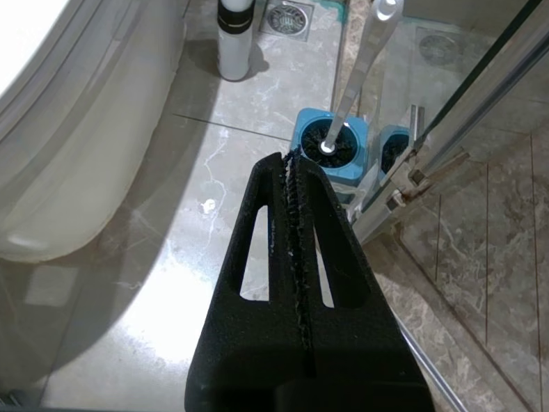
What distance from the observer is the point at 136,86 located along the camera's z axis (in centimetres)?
65.8

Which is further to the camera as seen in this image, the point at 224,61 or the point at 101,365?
the point at 224,61

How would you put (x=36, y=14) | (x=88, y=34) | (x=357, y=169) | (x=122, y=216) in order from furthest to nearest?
(x=122, y=216), (x=357, y=169), (x=88, y=34), (x=36, y=14)

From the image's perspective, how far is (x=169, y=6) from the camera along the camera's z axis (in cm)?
71.7

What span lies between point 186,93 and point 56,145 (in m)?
0.422

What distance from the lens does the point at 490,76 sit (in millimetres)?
332

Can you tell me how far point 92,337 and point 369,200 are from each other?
0.438 metres

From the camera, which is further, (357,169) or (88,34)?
(357,169)

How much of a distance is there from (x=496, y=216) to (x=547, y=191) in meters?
0.117

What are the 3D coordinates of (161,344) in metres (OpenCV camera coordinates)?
(-0.167, 0.203, 0.658)

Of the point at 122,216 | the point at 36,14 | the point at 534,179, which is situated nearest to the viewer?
the point at 36,14

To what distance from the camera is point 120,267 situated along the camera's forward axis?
0.686 meters

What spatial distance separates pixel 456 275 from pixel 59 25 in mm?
643

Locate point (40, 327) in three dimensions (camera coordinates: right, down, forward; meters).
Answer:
(-0.345, 0.178, 0.643)

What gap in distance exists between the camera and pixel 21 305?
0.650 m

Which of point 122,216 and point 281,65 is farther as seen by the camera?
point 281,65

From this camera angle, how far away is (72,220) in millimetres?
615

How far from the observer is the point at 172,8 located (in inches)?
30.02

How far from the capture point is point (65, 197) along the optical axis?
0.569m

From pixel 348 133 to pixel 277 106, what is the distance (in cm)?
23.5

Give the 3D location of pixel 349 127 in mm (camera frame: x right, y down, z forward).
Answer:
(101, -110, 633)

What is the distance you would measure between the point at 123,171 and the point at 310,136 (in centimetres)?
29.6

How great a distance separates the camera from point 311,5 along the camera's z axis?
3.049ft
